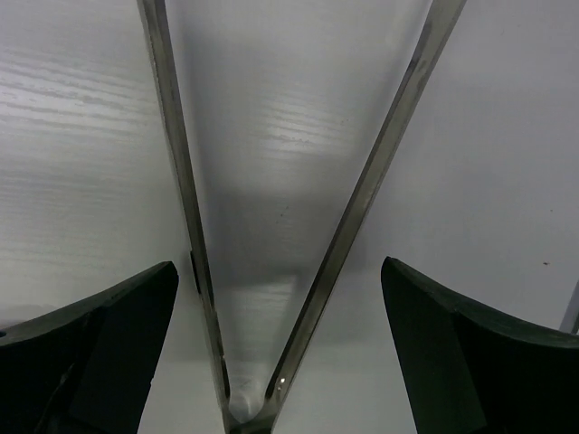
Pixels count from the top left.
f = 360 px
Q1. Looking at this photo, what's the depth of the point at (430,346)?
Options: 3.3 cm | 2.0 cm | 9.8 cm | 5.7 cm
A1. 9.8 cm

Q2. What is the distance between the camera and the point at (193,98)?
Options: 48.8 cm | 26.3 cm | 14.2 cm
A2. 14.2 cm

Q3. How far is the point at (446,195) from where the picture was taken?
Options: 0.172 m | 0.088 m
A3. 0.172 m

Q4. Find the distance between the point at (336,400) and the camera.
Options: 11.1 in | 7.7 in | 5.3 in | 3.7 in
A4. 7.7 in

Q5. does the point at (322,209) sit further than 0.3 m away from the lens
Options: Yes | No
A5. No

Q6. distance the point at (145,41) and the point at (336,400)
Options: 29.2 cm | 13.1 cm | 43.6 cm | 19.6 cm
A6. 19.6 cm

